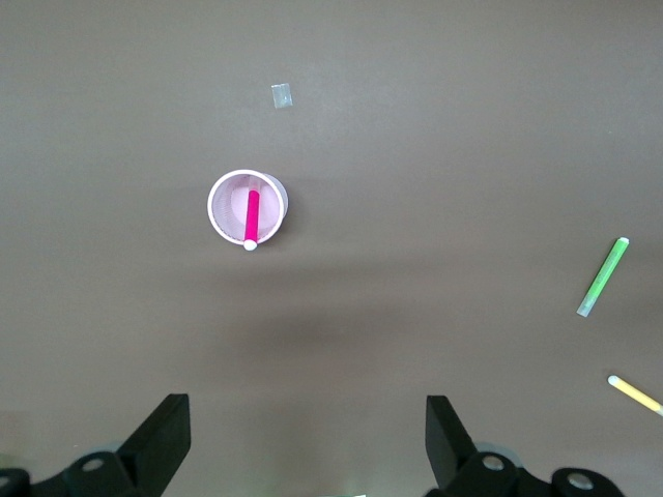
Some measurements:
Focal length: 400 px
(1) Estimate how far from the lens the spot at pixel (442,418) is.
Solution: 12.9 cm
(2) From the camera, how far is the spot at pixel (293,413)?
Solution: 64.2 cm
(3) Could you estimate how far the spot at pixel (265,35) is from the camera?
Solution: 53.1 cm
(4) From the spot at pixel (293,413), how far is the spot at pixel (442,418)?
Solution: 56.1 cm
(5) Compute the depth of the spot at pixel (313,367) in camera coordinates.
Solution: 62.6 cm
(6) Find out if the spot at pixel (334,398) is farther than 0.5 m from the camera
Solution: yes
